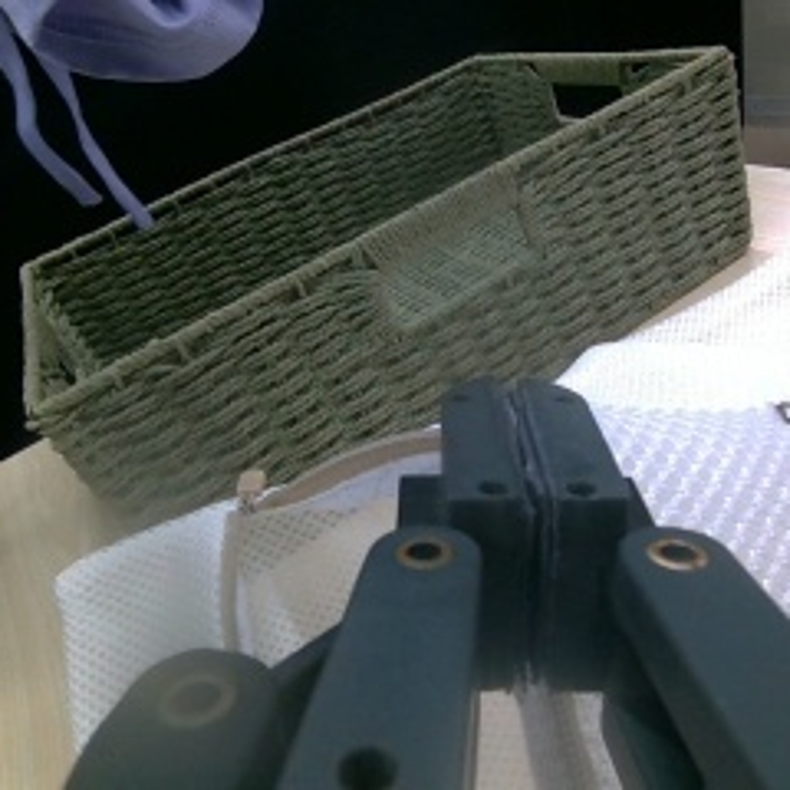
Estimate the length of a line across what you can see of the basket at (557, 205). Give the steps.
Actual span ≈ 37.1 cm
Edge pixels: (35, 428), (736, 117)
Apparent span = √((736 - 35)² + (428 - 117)²) = 767 px
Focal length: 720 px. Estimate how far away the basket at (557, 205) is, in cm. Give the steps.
Depth = focal length × actual span / apparent span = 720 × 37.1 / 767 = 34.8 cm
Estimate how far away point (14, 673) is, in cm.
33.7
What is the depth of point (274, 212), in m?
0.54
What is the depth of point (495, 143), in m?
0.60
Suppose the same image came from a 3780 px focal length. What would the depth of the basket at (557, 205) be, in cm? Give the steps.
Depth = focal length × actual span / apparent span = 3780 × 37.1 / 767 = 182.8 cm
